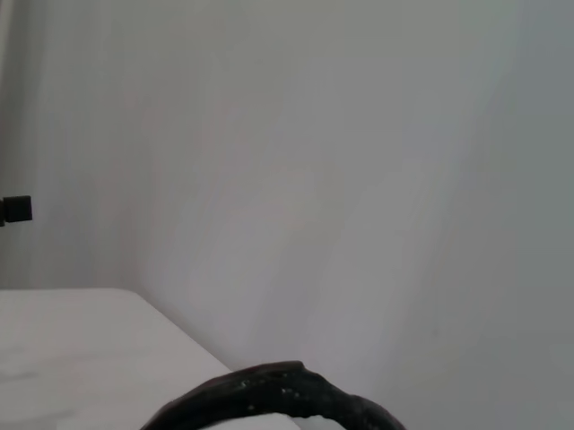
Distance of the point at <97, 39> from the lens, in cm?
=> The point at <97, 39> lies at roughly 90.2 cm from the camera.
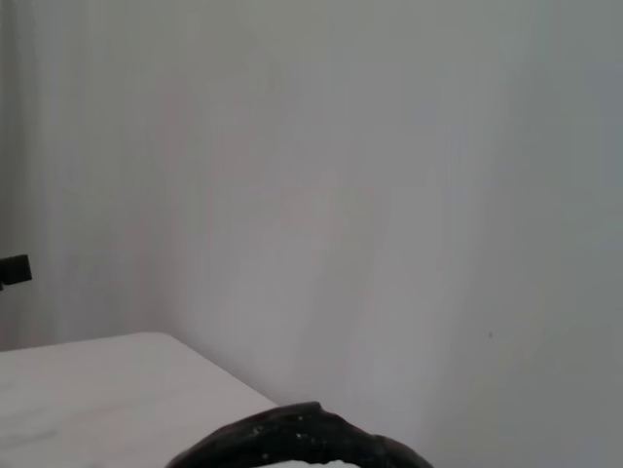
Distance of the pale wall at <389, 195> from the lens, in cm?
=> The pale wall at <389, 195> lies at roughly 49.9 cm from the camera.
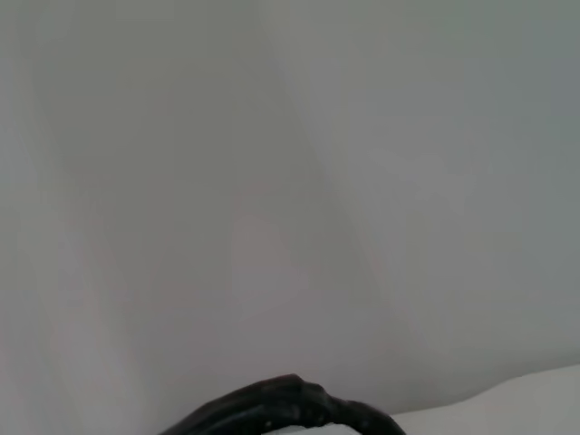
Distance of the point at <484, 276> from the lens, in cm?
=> The point at <484, 276> lies at roughly 41.8 cm from the camera.
